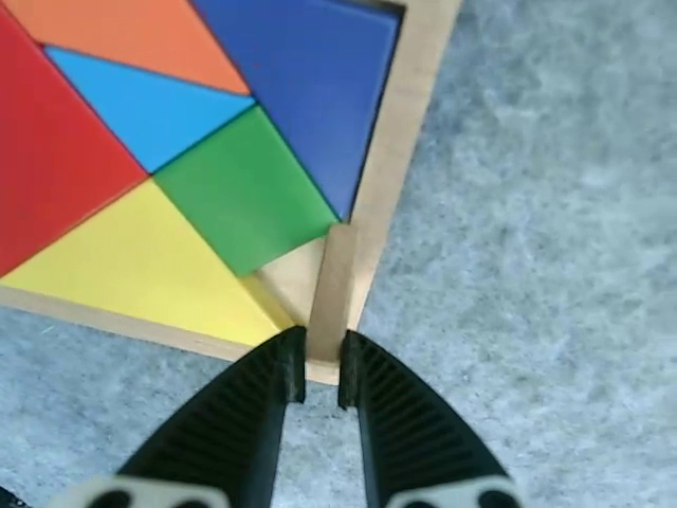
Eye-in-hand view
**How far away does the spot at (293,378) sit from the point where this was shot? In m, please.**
about 0.110 meters

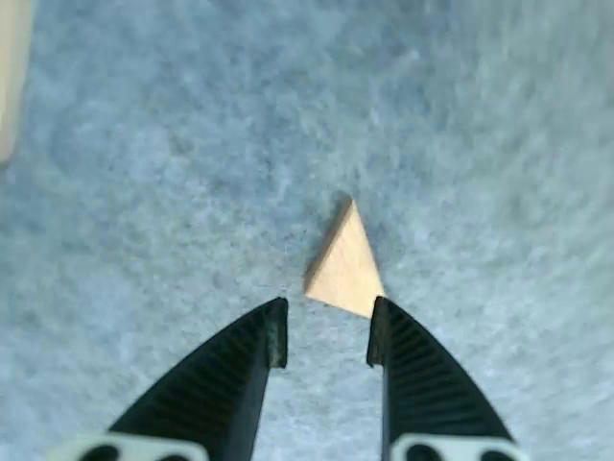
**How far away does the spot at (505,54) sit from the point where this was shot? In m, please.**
about 0.123 meters

